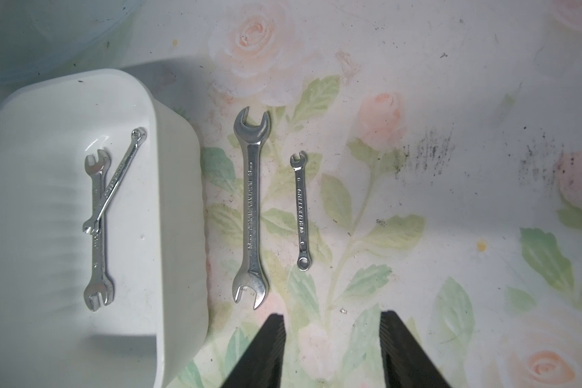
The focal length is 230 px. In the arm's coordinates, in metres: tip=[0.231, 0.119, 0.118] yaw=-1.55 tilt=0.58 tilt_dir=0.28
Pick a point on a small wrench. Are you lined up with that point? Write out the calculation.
Small wrench: pixel (138, 135)
Going straight down, the gripper lands at: (346, 262)
Error right in the image: about -0.219 m
Error up in the image: about 0.115 m
Image right, in the arm's axes = (cos(yaw), sin(yaw)) = (cos(-1.55), sin(-1.55)) = (0.021, -1.000)
Image up, in the arm's axes = (-sin(yaw), cos(yaw)) = (1.000, 0.021)
Move = error right * image right + error up * image up = -0.219 * (0.021, -1.000) + 0.115 * (1.000, 0.021) = (0.110, 0.221) m
New position = tip + move = (0.231, 0.119) + (0.110, 0.221) = (0.341, 0.340) m
Length of the move = sqrt(0.110^2 + 0.221^2) = 0.247 m
Lined up (within 0.02 m)? 0.247 >= 0.02, so no
